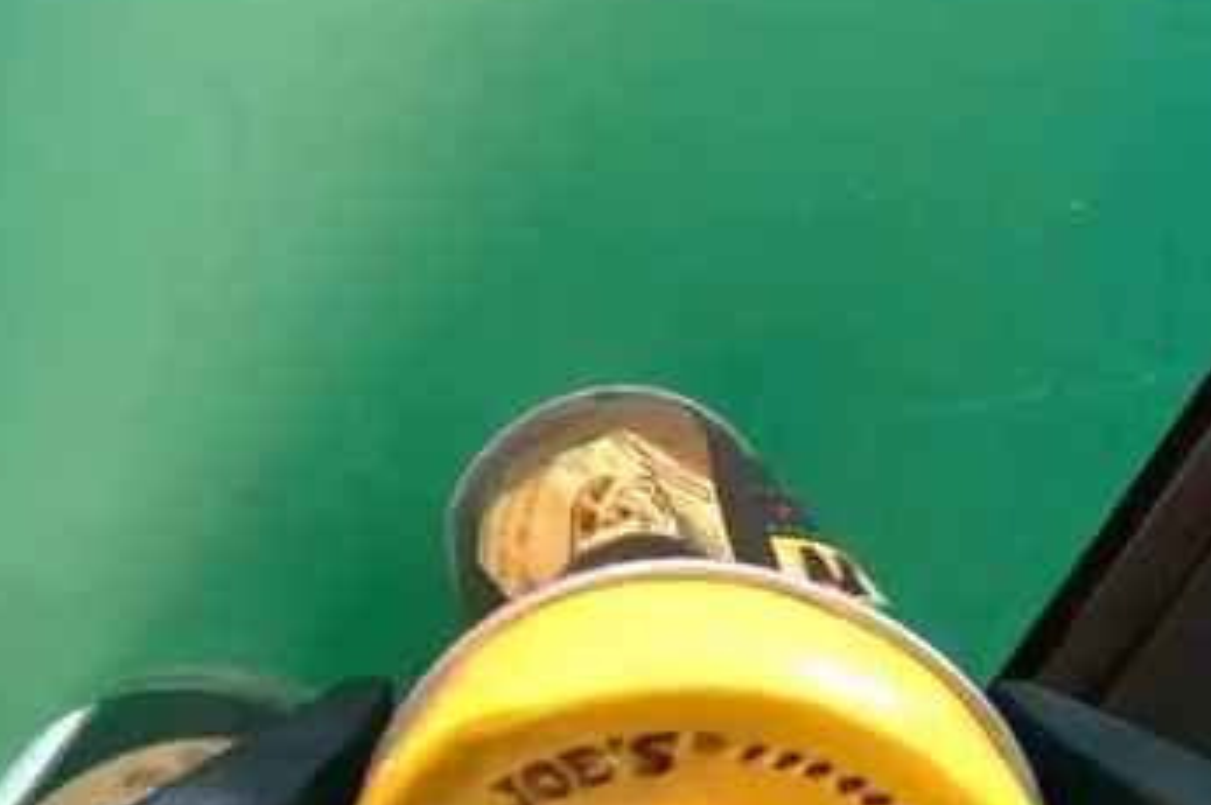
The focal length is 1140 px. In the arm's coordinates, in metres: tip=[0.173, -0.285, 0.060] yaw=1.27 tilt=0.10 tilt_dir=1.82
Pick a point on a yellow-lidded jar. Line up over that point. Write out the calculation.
Yellow-lidded jar: at (698, 733)
Going straight down, the gripper lands at: (653, 731)
Error right in the image ~ -0.005 m, ignoring height (the point only appears right of the landing spot because of the viewpoint)
Error up in the image ~ 0.018 m
Image right, in the arm's axes = (cos(yaw), sin(yaw)) = (cos(1.27), sin(1.27)) = (0.296, 0.955)
Image up, in the arm's axes = (-sin(yaw), cos(yaw)) = (-0.955, 0.296)
Move = error right * image right + error up * image up = -0.005 * (0.296, 0.955) + 0.018 * (-0.955, 0.296) = (-0.019, 0.001) m
New position = tip + move = (0.173, -0.285) + (-0.019, 0.001) = (0.154, -0.284) m
Length of the move = sqrt((-0.019)**2 + 0.001**2) = 0.019 m
Lined up already (within 0.02 m)? 0.019 < 0.02, so yes
